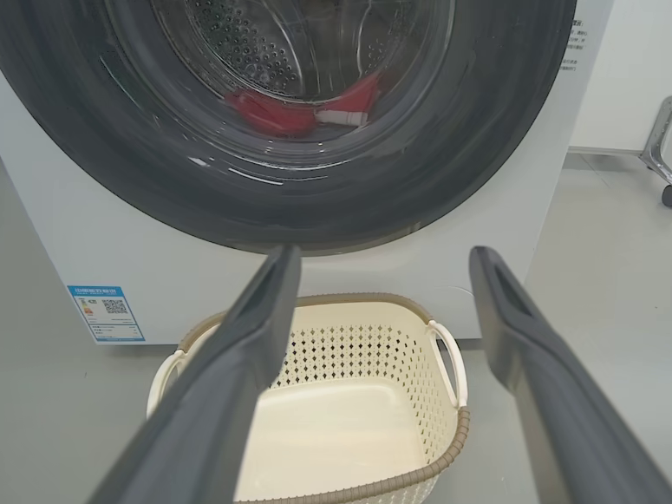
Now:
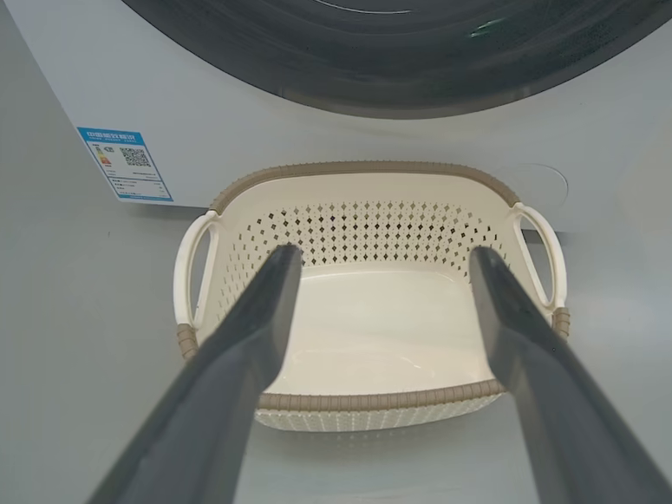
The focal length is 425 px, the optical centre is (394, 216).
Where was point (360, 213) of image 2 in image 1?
[307, 339]
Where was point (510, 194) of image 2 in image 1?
[424, 313]
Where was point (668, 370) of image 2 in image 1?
hidden
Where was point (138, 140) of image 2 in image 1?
[118, 293]
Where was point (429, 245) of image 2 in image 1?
[370, 361]
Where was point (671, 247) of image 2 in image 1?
[585, 343]
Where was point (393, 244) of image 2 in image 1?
[339, 363]
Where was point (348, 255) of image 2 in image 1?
[299, 376]
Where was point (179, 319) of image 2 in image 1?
hidden
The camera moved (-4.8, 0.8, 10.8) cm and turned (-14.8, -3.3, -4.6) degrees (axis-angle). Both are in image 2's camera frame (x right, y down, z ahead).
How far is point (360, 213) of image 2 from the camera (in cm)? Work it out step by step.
Match in image 1: (307, 339)
Lens distortion: small
With the camera's turn undone = (307, 339) rotated by (14.8, 3.3, 4.6) degrees = (330, 219)
Disparity in x = 330 − 360 = -30 px
Pixels from centre = 330 − 394 = -64 px
Depth = (focal length × move right − pixels from centre × move ahead) / disparity = (425 × (-4.8) − (-64) × 10.8) / (-30) = (-2040 − (-691.2)) / (-30) = -1348.8 / (-30) = 45.0 cm
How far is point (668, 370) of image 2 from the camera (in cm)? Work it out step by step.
Match in image 1: hidden, so can't triangulate
Estimated depth ≈ 45.6 cm
